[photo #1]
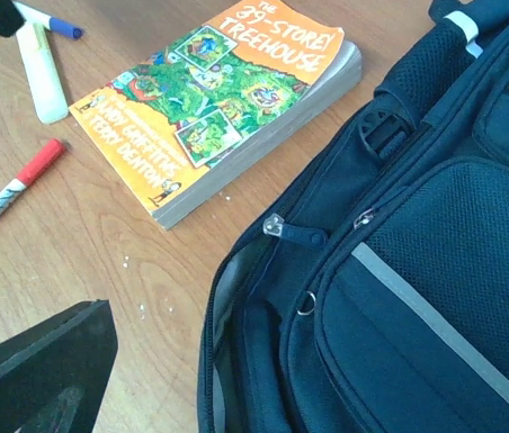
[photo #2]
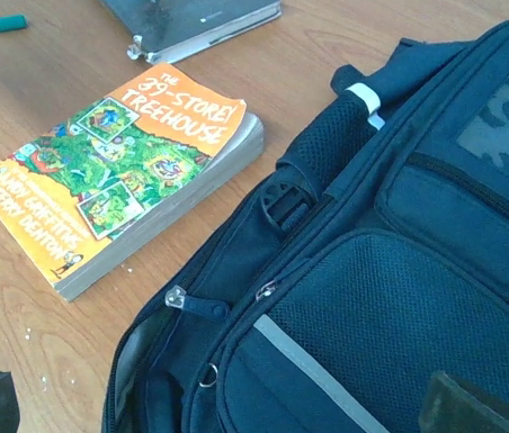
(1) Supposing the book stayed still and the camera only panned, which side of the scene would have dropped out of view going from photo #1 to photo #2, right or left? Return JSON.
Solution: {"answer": "left"}
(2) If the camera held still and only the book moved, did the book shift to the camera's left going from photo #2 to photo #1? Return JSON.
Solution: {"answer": "no"}
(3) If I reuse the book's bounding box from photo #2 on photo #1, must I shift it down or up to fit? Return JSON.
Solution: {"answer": "up"}
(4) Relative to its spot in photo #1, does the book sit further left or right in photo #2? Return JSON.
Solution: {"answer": "left"}
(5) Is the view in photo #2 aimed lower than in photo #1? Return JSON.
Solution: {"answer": "no"}
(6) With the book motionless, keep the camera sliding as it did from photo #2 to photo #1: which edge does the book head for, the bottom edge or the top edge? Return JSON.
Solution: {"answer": "the top edge"}
